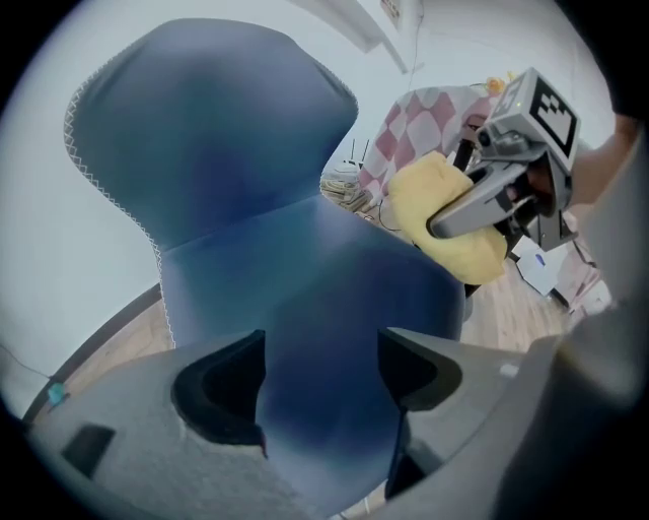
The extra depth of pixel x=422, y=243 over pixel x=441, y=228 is 2.7 cm.
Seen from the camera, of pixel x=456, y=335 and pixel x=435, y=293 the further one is pixel x=435, y=293.
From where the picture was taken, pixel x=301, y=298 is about 17.0 cm away.
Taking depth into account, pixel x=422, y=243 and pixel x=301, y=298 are 14.5 cm apart.
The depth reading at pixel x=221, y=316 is 14.0 cm.
